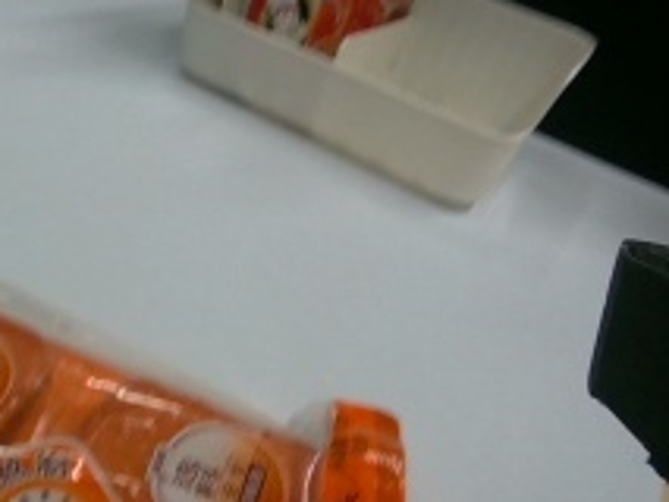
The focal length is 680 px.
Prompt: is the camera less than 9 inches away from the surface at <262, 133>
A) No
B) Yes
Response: A

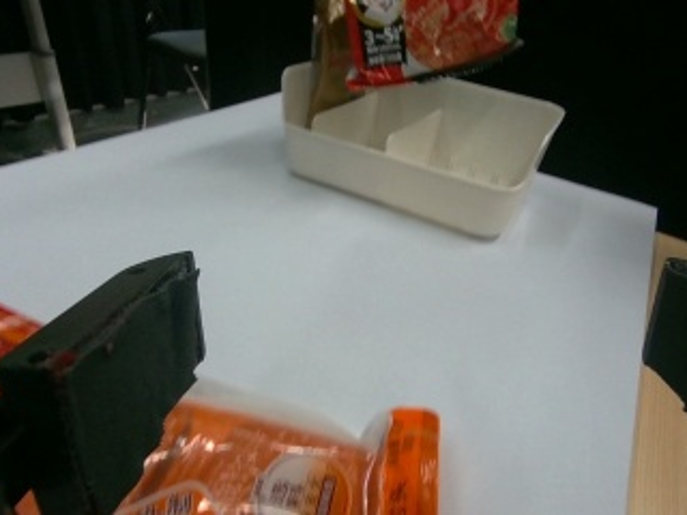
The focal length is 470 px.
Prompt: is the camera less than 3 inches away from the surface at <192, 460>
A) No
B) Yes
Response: A

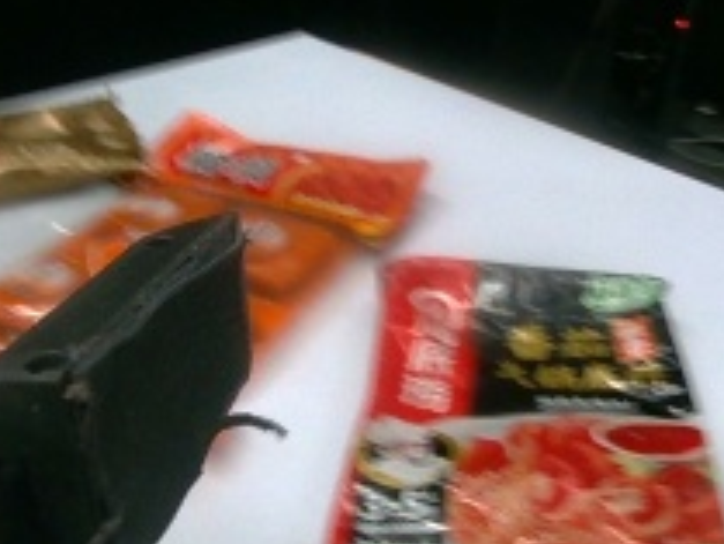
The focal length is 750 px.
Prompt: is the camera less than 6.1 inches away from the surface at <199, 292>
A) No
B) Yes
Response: B

